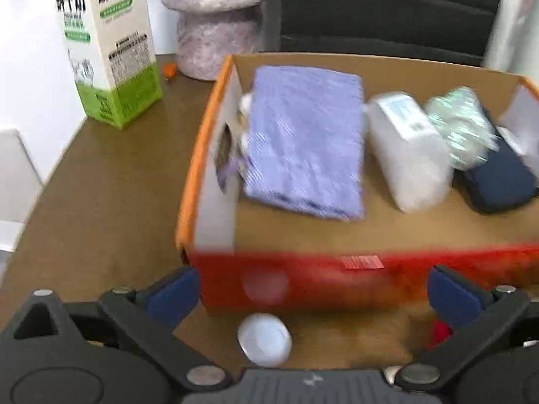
object width the purple cloth near (306,112):
9.3 centimetres
estimated depth of the purple cloth near (306,112):
29.4 centimetres
spatial distance the white cap near (263,335) to the purple cloth near (306,112):
17.4 centimetres
the white cap near (263,335) distance from lens:
20.4 centimetres
